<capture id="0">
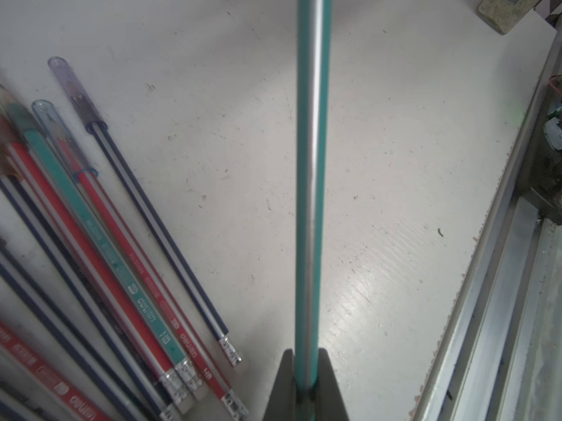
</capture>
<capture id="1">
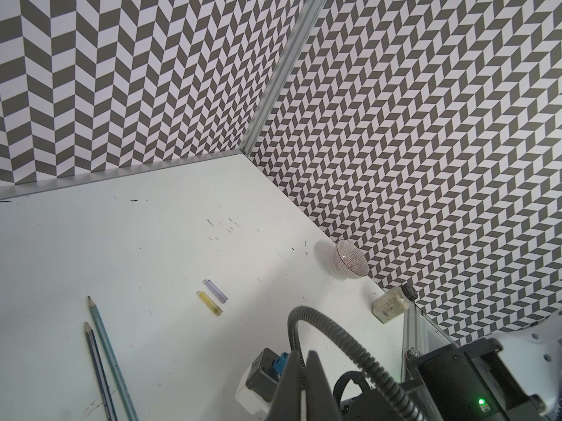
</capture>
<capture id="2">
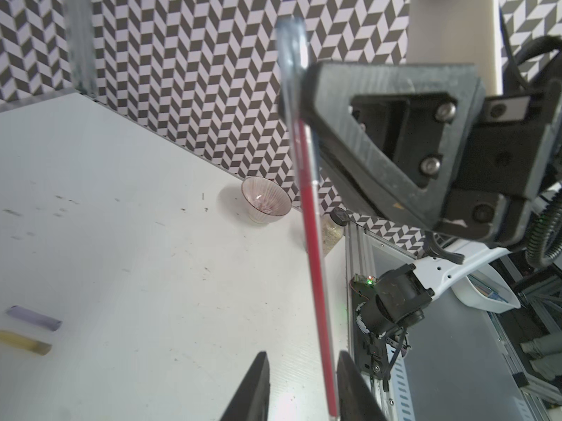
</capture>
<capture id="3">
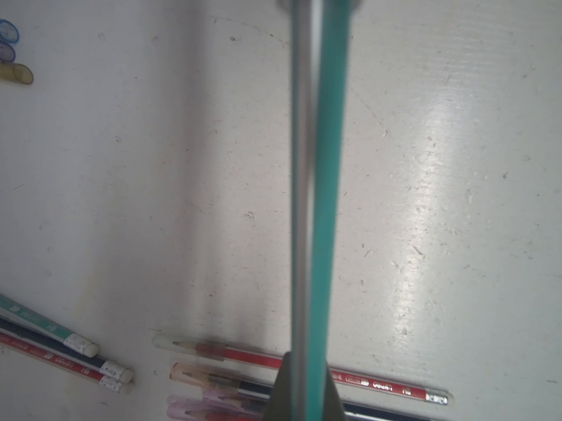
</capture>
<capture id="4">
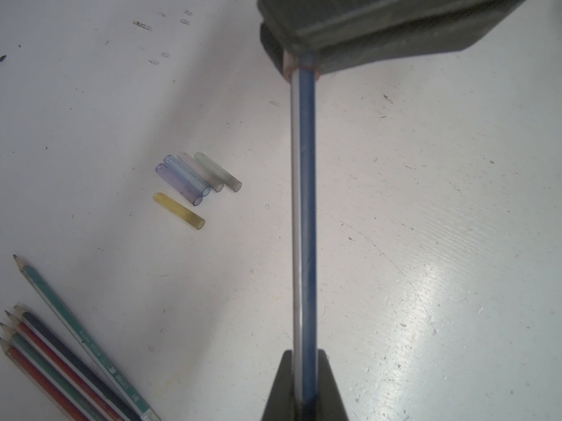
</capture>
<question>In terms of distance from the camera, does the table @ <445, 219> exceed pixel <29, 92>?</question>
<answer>No</answer>
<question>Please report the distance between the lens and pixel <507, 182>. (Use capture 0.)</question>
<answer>21.2 centimetres, roughly.</answer>
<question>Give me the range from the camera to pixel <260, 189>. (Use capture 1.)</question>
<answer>Its depth is about 70.3 centimetres.</answer>
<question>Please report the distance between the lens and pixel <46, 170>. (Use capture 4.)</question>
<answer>22.7 centimetres.</answer>
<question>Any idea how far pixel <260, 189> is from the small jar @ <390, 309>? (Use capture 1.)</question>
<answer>~46.4 centimetres</answer>
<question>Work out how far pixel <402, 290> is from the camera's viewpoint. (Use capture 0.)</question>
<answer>Pixel <402, 290> sits about 15.1 centimetres away.</answer>
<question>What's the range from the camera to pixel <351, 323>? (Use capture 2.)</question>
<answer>The camera is 45.5 centimetres from pixel <351, 323>.</answer>
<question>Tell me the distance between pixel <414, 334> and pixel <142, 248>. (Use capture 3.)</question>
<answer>I get 18.2 centimetres.</answer>
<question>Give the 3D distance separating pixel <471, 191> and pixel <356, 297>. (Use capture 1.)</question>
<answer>Looks like 39.0 centimetres.</answer>
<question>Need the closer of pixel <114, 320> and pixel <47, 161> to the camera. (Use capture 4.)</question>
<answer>Pixel <114, 320> is closest.</answer>
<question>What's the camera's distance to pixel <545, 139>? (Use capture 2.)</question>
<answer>Pixel <545, 139> sits about 8.9 centimetres away.</answer>
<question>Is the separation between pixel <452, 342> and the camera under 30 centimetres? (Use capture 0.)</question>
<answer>Yes</answer>
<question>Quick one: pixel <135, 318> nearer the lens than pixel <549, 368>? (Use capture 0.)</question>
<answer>Yes</answer>
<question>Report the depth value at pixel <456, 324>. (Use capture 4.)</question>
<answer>Pixel <456, 324> sits about 18.5 centimetres away.</answer>
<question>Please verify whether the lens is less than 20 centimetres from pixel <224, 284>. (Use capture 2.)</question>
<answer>No</answer>
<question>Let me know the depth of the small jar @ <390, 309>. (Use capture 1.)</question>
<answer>I'd estimate 57.8 centimetres.</answer>
